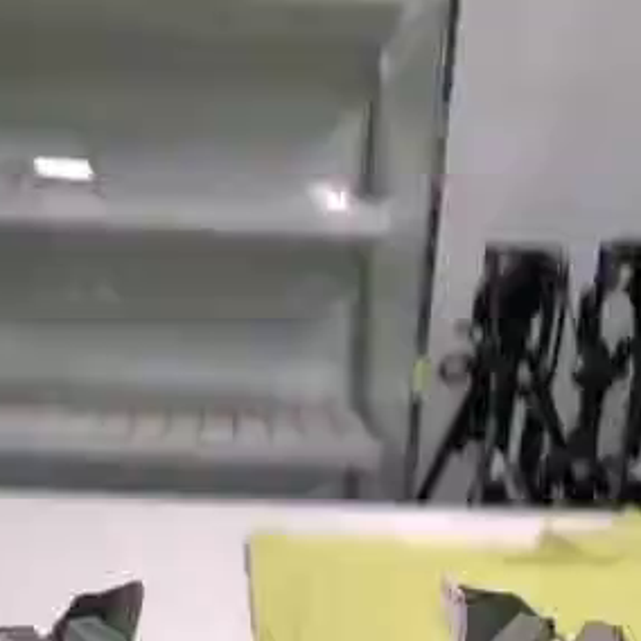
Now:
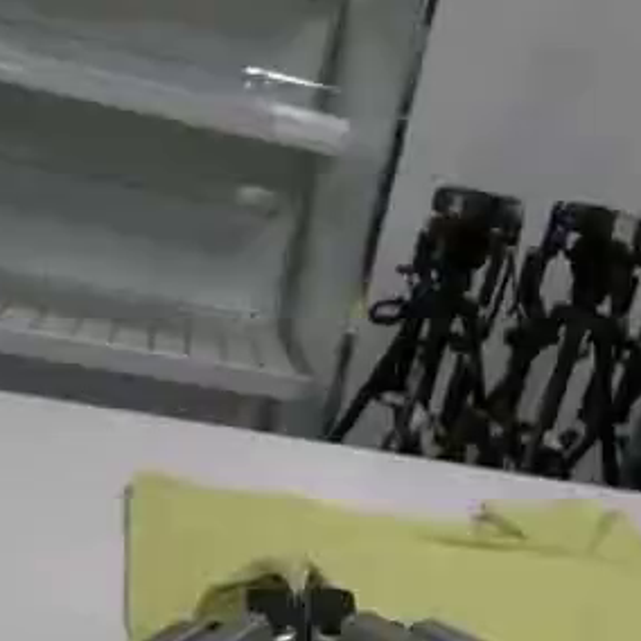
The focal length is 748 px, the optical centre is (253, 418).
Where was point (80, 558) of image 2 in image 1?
[195, 625]
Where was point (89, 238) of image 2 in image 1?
[170, 343]
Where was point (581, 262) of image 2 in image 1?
[638, 294]
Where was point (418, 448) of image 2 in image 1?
[504, 494]
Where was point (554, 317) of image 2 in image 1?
[619, 350]
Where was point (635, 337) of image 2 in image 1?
out of view
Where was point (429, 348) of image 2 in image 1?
[500, 399]
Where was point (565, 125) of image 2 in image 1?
[604, 165]
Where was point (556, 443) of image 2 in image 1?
out of view
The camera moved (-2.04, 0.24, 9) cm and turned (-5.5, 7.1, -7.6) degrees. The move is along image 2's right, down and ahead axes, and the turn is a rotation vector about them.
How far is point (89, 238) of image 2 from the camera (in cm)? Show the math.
Match in image 1: (170, 343)
Lens distortion: small
With the camera's turn undone = (170, 343) rotated by (5.5, -7.1, 7.6) degrees = (89, 250)
Disparity in y = 250 − 238 = 12 px
Pixels from centre = 250 − 418 = -168 px
Depth = (focal length × move down − pixels from centre × move ahead) / disparity = (748 × 0.24 − (-168) × 9) / 12 = (179.52 − (-1512)) / 12 = 1691.52 / 12 = 141.0 cm
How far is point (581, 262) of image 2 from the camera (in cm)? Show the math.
Match in image 1: (638, 294)
Lens distortion: small
With the camera's turn undone = (638, 294) rotated by (5.5, -7.1, 7.6) degrees = (550, 272)
Disparity in x = 550 − 581 = -31 px
Pixels from centre = 550 − 253 = 297 px
Depth = (focal length × move right − pixels from centre × move ahead) / disparity = (748 × (-2.04) − 297 × 9) / (-31) = (-1525.92 − 2673) / (-31) = -4198.92 / (-31) = 135.4 cm
